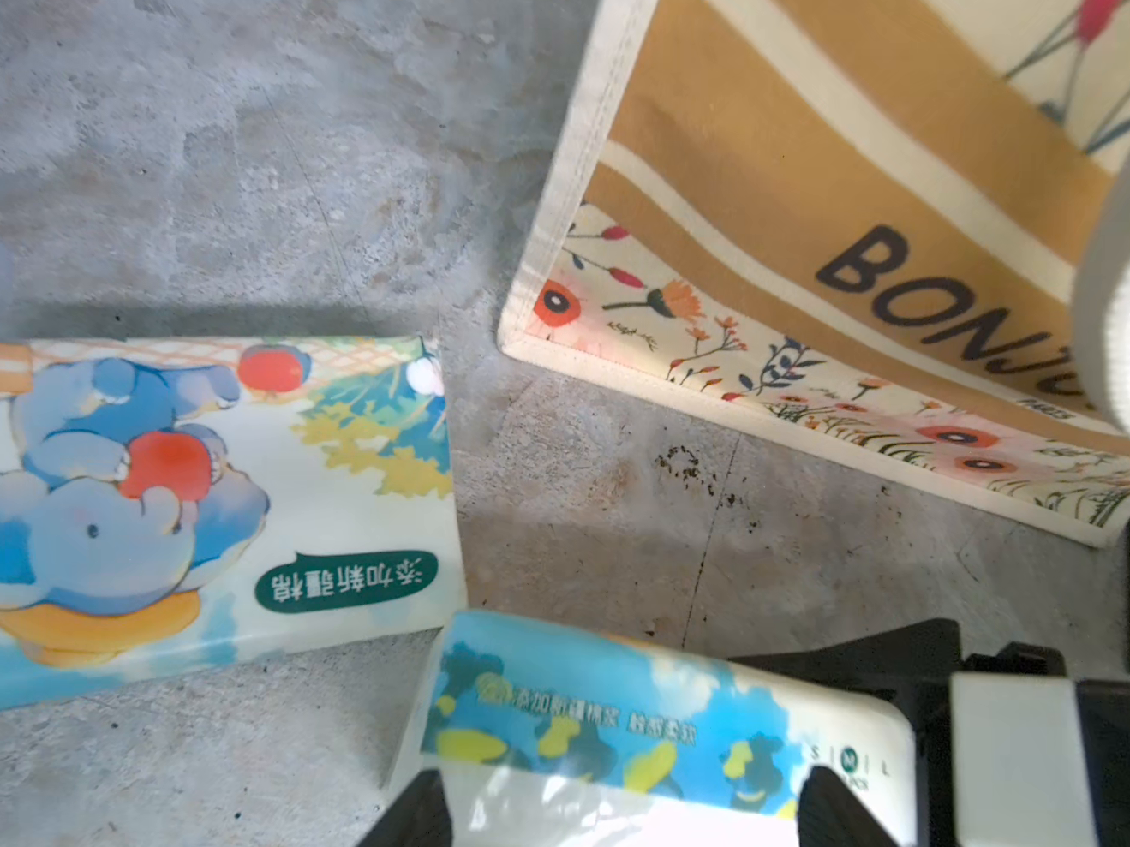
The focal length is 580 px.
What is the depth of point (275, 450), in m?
0.163
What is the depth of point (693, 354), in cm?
23.7
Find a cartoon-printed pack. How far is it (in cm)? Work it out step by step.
Pixel: (141, 508)
Edge pixels: (110, 341), (146, 677)
Size in pixels = √((146 − 110)² + (677 − 341)²) = 338 px
True size ≈ 8.5 cm
Depth = focal length × true size / size in pixels = 580 × 8.5 / 338 = 14.6 cm
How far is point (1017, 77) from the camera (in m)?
0.102
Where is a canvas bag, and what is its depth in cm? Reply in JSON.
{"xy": [861, 116], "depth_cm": 11.9}
